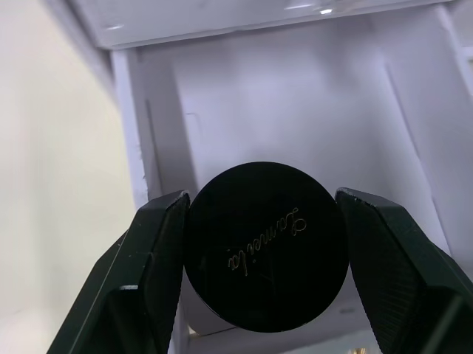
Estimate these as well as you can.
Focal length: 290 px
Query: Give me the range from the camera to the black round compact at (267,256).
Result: Close to 0.082 meters.
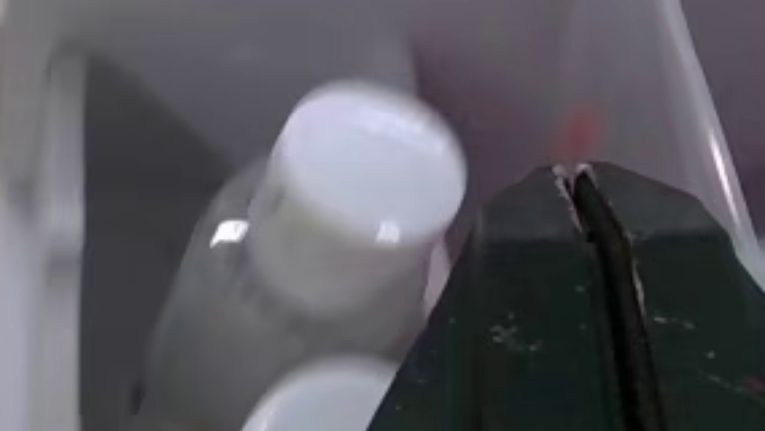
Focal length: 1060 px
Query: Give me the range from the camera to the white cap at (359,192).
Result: Close to 0.124 meters.
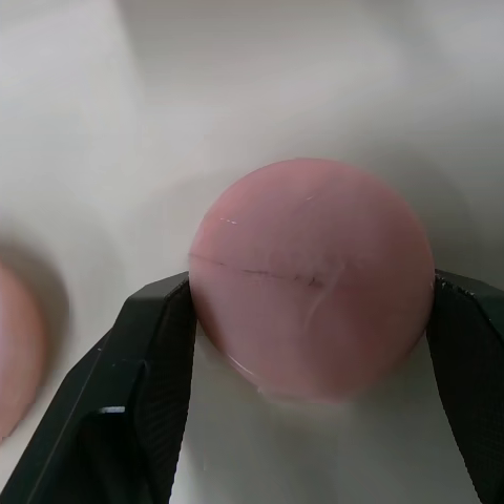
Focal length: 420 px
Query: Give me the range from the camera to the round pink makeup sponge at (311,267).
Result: Close to 0.081 meters.
